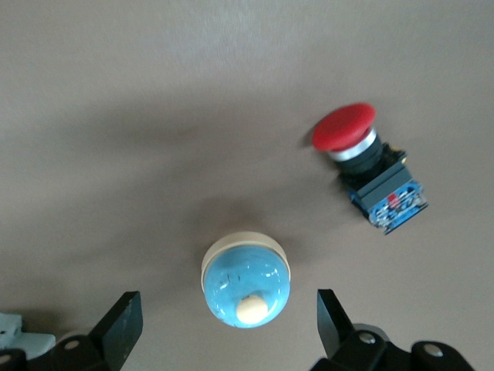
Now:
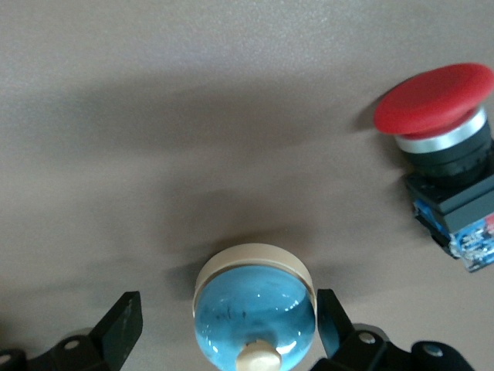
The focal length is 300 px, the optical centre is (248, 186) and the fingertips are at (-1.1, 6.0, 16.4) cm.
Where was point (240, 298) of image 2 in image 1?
[235, 269]
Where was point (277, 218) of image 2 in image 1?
[256, 211]
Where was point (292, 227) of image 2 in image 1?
[267, 217]
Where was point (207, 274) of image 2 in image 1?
[210, 256]
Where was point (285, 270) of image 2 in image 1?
[266, 248]
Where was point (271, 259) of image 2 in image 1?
[255, 240]
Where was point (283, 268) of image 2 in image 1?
[264, 247]
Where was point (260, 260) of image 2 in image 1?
[247, 242]
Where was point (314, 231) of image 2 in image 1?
[283, 219]
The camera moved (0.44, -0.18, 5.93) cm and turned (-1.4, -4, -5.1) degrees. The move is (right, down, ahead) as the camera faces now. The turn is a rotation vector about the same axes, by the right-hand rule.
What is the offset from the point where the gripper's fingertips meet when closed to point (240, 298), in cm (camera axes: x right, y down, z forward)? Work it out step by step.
Same point in image 1: (235, 269)
Lens distortion: small
Corrected for the turn = (235, 269) rotated by (1.4, 4, 5.1) degrees = (249, 261)
Disparity in y = 261 - 298 = -37 px
Pixels from centre = 261 - 186 = 75 px
Depth = (focal length * move down - pixels from centre * move ahead) / disparity = (300 * (-0.18) - 75 * 5.93) / (-37) = (-54 - 444.75) / (-37) = -498.75 / (-37) = 13.5 cm
Right of the camera = (x - centre x) * depth / focal length = (240 - 248) * 13.5 / 300 = -0.4 cm
Down from the camera = (y - centre y) * depth / focal length = (298 - 186) * 13.5 / 300 = 5.0 cm
From the fingertips = (right, down, depth) - fingertips = (-0.4, 5.0, 13.5) - (-1.1, 6.0, 16.4) = (0.7, -1.0, -2.9) cm
Between the fingers? maybe
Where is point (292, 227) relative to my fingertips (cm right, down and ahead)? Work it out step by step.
Same point in image 1: (267, 217)
Lens distortion: small
Corrected for the turn = (267, 217) rotated by (1.4, 4, 5.1) degrees = (286, 212)
Disparity in y = 212 - 227 = -15 px
Pixels from centre = 212 - 186 = 26 px
Depth = (focal length * move down - pixels from centre * move ahead) / disparity = (300 * (-0.18) - 26 * 5.93) / (-15) = (-54 - 154.18) / (-15) = -208.18 / (-15) = 13.9 cm
Right of the camera = (x - centre x) * depth / focal length = (292 - 248) * 13.9 / 300 = 2.0 cm
Down from the camera = (y - centre y) * depth / focal length = (227 - 186) * 13.9 / 300 = 1.9 cm
From the fingertips = (right, down, depth) - fingertips = (2.0, 1.9, 13.9) - (-1.1, 6.0, 16.4) = (3.1, -4.1, -2.5) cm
Between the fingers? no
